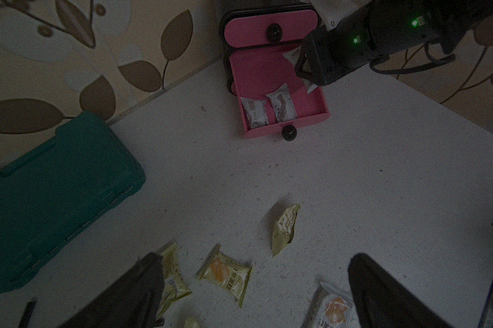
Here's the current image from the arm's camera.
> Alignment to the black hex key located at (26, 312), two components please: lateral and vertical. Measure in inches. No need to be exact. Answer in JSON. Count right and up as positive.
{"right_in": -13, "up_in": -9}
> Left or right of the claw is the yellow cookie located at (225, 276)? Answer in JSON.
{"estimate": "left"}
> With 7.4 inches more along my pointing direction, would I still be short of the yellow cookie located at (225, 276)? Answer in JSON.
{"estimate": false}
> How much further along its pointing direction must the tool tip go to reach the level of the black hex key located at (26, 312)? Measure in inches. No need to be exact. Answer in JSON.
{"estimate_in": 4}
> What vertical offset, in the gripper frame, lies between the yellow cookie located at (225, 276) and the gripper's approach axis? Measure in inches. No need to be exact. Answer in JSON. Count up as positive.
{"up_in": -8}
